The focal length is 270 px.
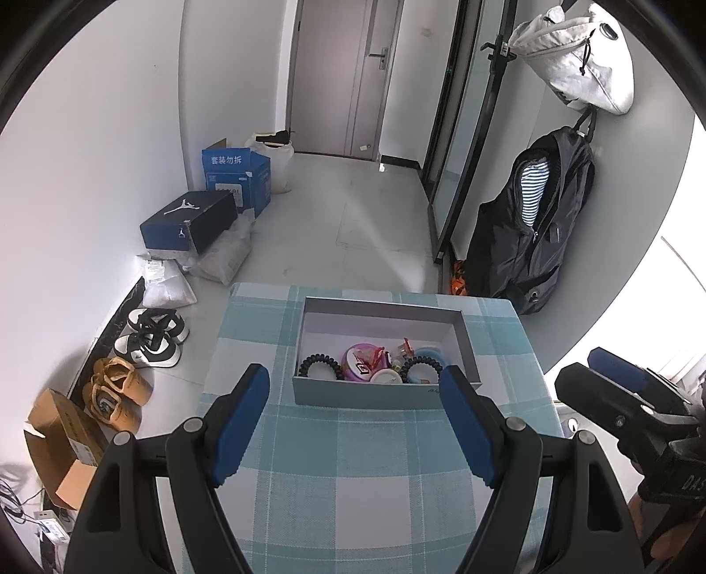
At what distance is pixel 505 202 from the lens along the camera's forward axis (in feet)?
1.330

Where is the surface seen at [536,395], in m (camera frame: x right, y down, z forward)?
(0.251, 0.128, 0.293)

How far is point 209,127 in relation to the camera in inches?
40.73

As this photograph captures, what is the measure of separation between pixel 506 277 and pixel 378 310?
367 mm

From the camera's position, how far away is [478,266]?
1.946 feet

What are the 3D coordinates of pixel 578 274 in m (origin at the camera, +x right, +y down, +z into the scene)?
(0.465, -0.054, 0.414)

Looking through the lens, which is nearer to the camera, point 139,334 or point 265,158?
point 139,334

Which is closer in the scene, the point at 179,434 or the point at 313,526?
the point at 179,434

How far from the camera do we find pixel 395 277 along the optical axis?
3.592 ft

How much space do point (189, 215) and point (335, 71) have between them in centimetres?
184.9

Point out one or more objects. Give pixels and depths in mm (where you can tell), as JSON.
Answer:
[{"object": "black coiled ring", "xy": [321, 365]}, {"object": "light blue ring", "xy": [428, 353]}, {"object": "dark backpack", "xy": [536, 221], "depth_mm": 430}, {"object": "white disc", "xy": [385, 376]}, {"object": "checked tablecloth", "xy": [353, 486], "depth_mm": 212}]

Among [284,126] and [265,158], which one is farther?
[284,126]

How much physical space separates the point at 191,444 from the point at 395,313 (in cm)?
26.0

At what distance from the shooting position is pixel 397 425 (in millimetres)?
262

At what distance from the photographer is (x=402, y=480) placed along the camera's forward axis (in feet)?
0.722

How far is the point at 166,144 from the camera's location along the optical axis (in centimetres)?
75.9

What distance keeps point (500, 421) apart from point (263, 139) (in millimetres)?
1582

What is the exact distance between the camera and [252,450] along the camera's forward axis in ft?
0.726
